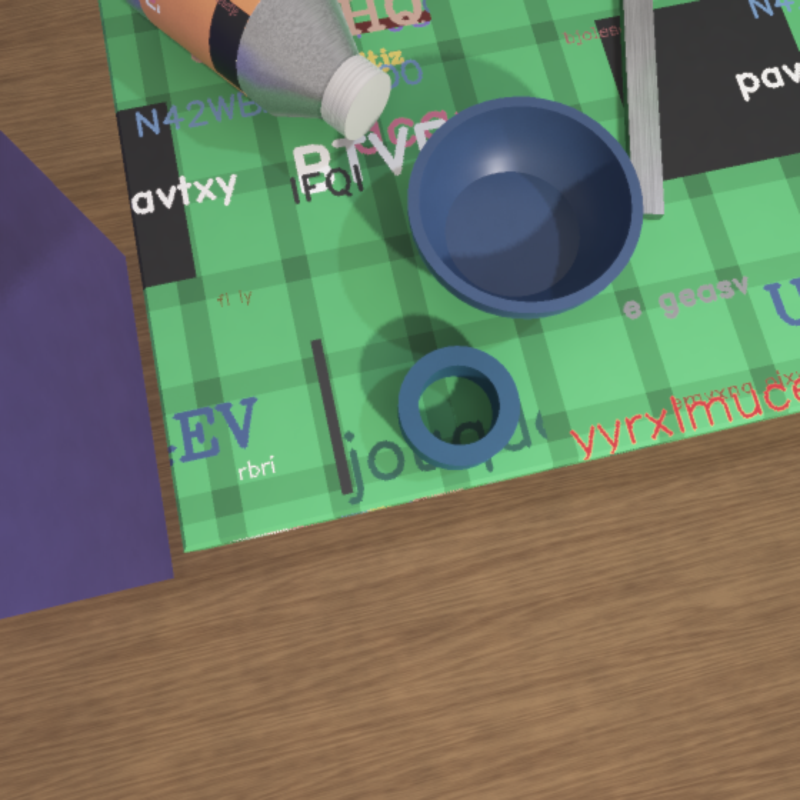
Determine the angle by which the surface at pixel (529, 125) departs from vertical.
15 degrees
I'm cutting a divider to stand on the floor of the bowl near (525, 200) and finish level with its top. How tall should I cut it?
2.7 cm
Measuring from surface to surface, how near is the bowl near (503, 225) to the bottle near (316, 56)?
3.2 cm
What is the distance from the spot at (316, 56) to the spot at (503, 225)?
10.2 cm
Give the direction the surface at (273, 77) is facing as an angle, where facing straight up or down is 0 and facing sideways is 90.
65 degrees
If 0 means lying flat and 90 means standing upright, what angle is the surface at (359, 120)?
90 degrees
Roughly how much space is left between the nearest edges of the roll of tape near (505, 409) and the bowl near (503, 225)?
1.5 cm
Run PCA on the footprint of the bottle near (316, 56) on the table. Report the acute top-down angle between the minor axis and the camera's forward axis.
40 degrees
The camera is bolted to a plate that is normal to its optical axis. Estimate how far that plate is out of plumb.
79 degrees
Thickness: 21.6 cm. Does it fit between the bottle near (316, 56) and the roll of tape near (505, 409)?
no
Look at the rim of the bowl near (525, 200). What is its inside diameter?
8.4 cm
